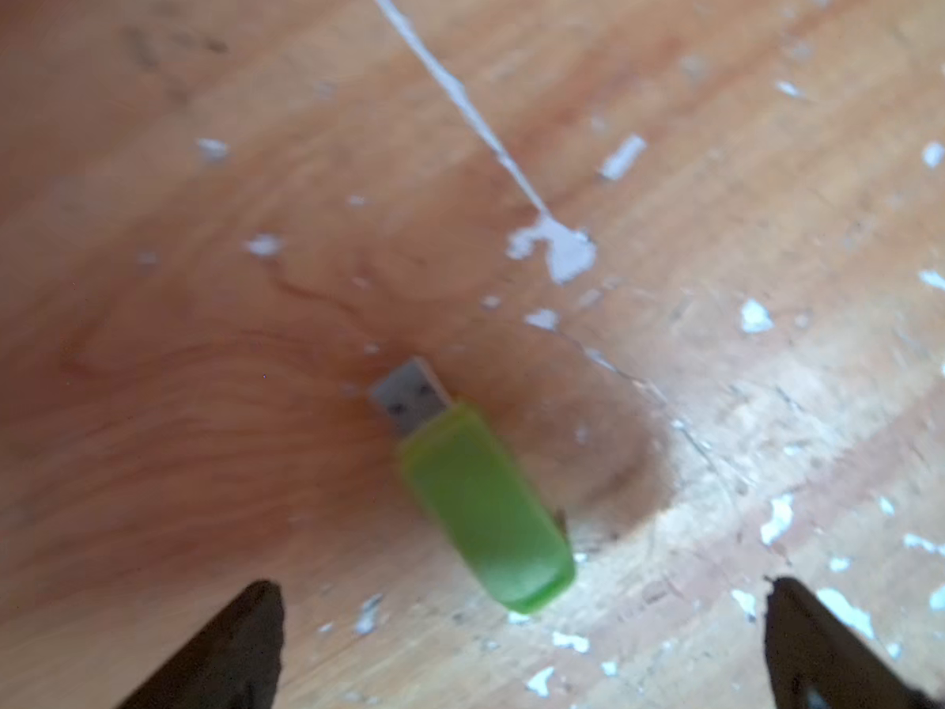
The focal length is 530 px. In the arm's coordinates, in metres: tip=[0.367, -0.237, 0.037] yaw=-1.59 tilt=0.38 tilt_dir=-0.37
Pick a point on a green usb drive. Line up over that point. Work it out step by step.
Green usb drive: at (479, 505)
Spot straight below the gripper: (522, 593)
Error right in the image ≈ -0.008 m
Error up in the image ≈ 0.016 m
Image right, in the arm's axes = (cos(yaw), sin(yaw)) = (cos(-1.59), sin(-1.59)) = (-0.019, -1.000)
Image up, in the arm's axes = (-sin(yaw), cos(yaw)) = (1.000, -0.019)
Move = error right × image right + error up × image up = -0.008 × (-0.019, -1.000) + 0.016 × (1.000, -0.019) = (0.016, 0.008) m
Goal = tip + move = (0.367, -0.237) + (0.016, 0.008) = (0.383, -0.229) m
Length of the move = √(0.016² + 0.008²) = 0.018 m
Lined up before moving (within 0.02 m)? 0.018 < 0.02, so yes
